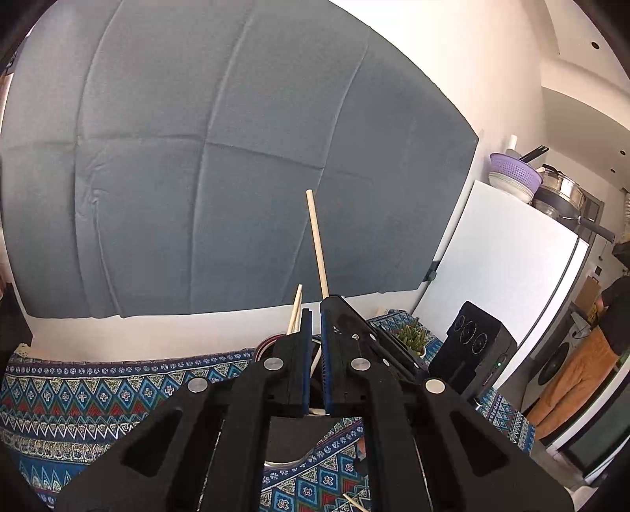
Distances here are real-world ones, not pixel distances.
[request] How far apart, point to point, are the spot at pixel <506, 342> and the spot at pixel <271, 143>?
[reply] 37 cm.
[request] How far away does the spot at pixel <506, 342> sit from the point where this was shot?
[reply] 13 cm.
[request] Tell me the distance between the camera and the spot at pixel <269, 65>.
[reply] 27 cm.
